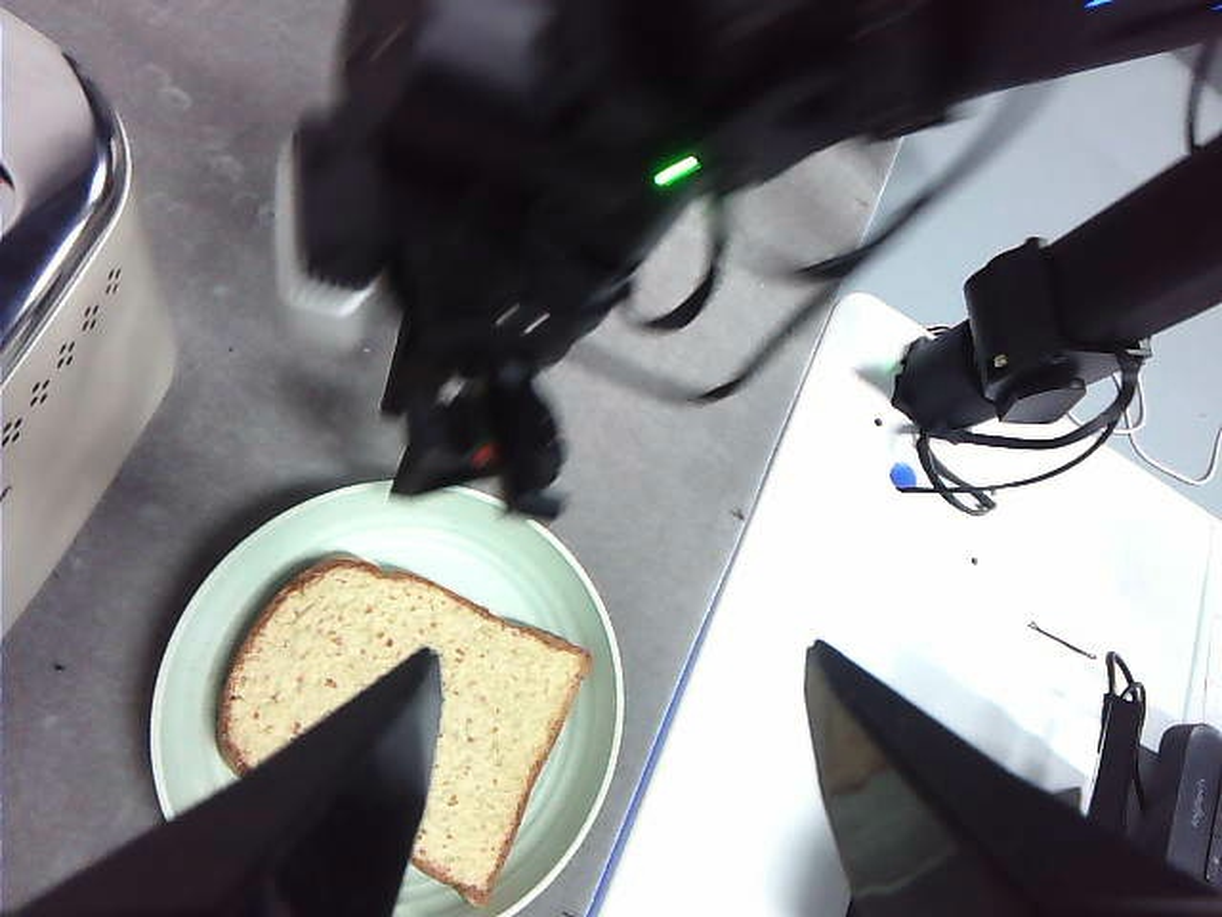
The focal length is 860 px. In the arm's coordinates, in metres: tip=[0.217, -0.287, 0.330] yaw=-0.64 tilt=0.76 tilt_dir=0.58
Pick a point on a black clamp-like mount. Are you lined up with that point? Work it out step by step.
Black clamp-like mount: at (1012, 352)
Where the gripper would land if lowered vertically: (420, 745)
Error right in the image ≈ 0.273 m
Error up in the image ≈ 0.189 m
Image right, in the arm's axes = (cos(yaw), sin(yaw)) = (cos(-0.64), sin(-0.64)) = (0.802, -0.597)
Image up, in the arm's axes = (-sin(yaw), cos(yaw)) = (0.597, 0.802)
Move = error right × image right + error up × image up = 0.273 × (0.802, -0.597) + 0.189 × (0.597, 0.802) = (0.332, -0.011) m
Target = tip + move = (0.217, -0.287) + (0.332, -0.011) = (0.549, -0.298) m
Distance to move = √(0.332² + (-0.011)²) = 0.332 m
Lined up (within 0.02 m)? 0.332 ≥ 0.02, so no
